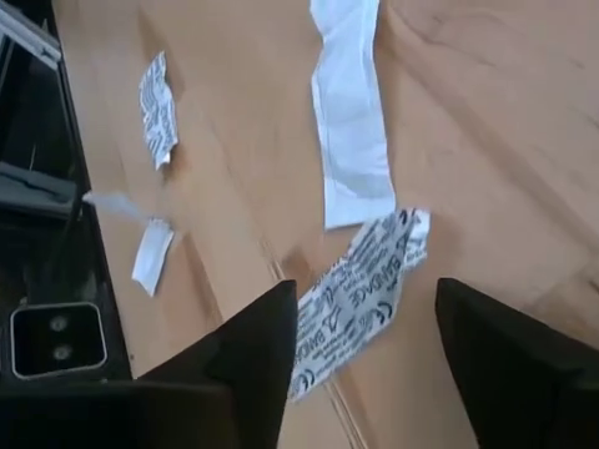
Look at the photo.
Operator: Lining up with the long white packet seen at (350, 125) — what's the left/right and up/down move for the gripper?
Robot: 0.6 cm to the left and 3.9 cm up
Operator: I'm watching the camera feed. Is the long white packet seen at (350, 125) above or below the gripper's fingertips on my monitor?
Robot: above
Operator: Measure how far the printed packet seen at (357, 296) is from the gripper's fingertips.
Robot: 2.3 cm
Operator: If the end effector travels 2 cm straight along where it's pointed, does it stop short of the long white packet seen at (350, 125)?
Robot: yes
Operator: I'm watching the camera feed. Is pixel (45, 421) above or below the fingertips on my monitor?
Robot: below
